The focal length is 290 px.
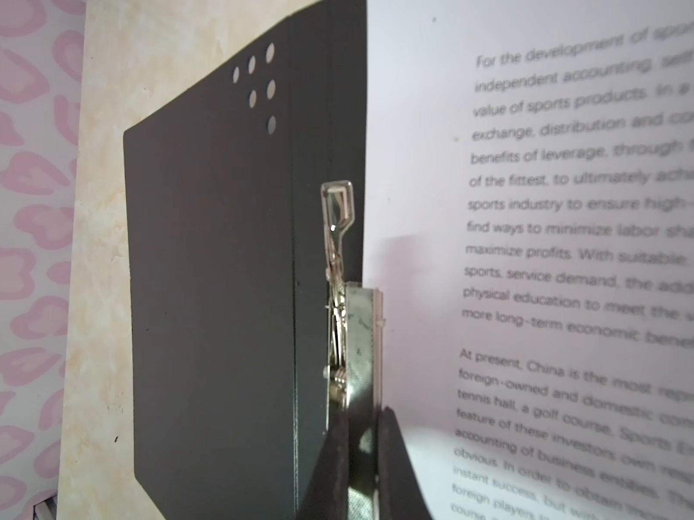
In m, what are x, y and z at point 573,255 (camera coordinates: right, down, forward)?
(0.068, -0.001, 0.084)

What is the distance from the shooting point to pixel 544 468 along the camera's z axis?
0.302ft

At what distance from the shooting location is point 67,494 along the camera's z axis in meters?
0.401

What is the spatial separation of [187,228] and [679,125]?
0.254 metres

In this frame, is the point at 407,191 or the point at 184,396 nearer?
the point at 407,191

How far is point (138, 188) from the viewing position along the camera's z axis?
0.905ft

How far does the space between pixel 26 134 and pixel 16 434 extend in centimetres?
40.2

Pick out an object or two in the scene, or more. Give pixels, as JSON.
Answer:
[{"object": "metal clip", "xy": [337, 270]}]

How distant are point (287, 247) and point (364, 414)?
0.287 ft

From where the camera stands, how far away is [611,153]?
0.078 meters

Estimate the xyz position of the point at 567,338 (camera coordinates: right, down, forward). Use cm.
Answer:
(6.8, 2.3, 8.7)

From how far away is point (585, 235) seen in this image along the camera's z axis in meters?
0.082

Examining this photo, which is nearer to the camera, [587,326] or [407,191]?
[587,326]

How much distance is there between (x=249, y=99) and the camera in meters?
0.171

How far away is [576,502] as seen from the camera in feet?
0.284

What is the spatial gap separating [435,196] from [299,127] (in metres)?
0.079

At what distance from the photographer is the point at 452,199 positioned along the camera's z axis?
101mm

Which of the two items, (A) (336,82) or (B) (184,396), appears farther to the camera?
(B) (184,396)
